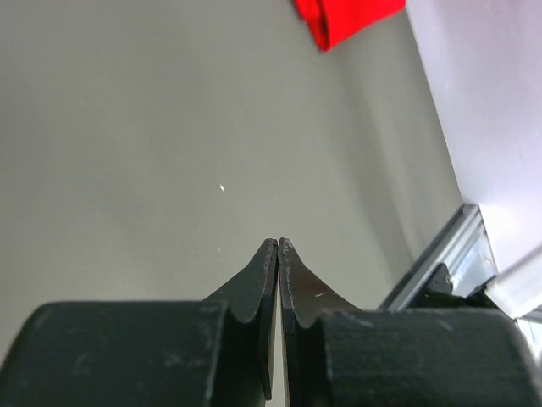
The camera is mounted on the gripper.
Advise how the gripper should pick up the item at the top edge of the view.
Pinch a folded edge of the red fabric gently and lift it slowly so it doesn't slip or unfold.
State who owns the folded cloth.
Can't tell from the photo.
Range to the spot located at x=347, y=17, in centimeters? Number only.
47.7
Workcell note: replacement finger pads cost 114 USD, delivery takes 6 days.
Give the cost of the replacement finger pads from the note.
114 USD
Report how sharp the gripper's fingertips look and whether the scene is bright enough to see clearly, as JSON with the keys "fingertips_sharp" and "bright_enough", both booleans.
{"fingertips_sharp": true, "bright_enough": true}
